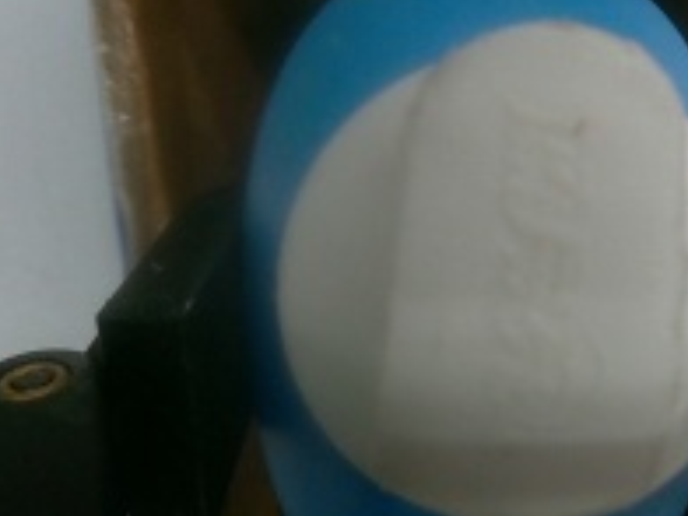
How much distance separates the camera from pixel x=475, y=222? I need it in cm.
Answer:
approximately 6.0 cm
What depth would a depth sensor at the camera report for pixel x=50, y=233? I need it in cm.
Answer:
approximately 29.0 cm
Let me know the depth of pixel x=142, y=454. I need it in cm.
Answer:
approximately 7.5 cm
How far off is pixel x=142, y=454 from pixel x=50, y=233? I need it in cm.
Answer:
approximately 23.5 cm
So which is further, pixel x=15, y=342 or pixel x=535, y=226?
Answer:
pixel x=15, y=342
